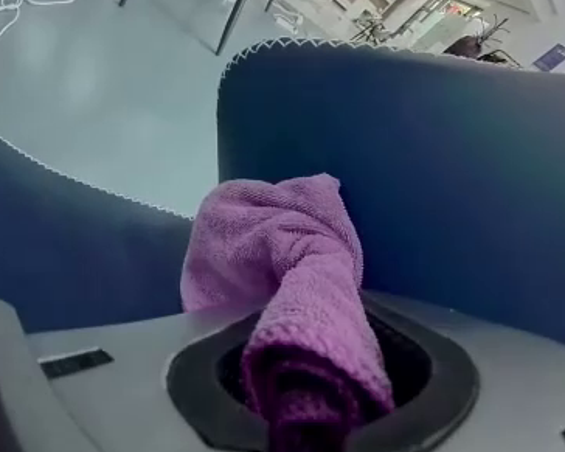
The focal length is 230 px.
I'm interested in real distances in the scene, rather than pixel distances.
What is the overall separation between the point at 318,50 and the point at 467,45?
2922 mm

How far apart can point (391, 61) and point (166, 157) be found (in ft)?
2.751

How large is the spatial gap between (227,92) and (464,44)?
294.7 centimetres

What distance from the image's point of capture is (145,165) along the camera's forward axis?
28.74 inches

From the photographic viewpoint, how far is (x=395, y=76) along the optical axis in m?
0.101

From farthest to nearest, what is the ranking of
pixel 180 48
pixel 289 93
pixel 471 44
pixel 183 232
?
pixel 471 44
pixel 180 48
pixel 183 232
pixel 289 93

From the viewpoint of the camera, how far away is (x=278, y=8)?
1817 millimetres

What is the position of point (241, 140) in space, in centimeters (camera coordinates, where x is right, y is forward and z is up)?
(-3.6, 18.7, 6.9)

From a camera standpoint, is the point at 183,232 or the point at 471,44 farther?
the point at 471,44

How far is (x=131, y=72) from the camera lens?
0.786m

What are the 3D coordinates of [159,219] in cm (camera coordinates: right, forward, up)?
(-15.9, 29.8, 0.3)

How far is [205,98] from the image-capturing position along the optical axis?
956 mm

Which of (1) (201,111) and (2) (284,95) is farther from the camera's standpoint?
(1) (201,111)

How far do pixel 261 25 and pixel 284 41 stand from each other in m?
2.006

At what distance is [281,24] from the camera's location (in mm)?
1672

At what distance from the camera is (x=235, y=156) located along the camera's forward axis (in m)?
0.199

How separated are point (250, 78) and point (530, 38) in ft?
12.660

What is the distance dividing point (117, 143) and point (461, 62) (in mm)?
914

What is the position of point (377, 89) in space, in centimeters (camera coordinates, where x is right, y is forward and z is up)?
(5.3, 11.0, 7.7)

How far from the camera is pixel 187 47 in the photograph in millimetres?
990

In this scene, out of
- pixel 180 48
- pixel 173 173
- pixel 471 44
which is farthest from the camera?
pixel 471 44

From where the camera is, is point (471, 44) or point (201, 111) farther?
point (471, 44)

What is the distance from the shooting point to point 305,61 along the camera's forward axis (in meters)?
0.127
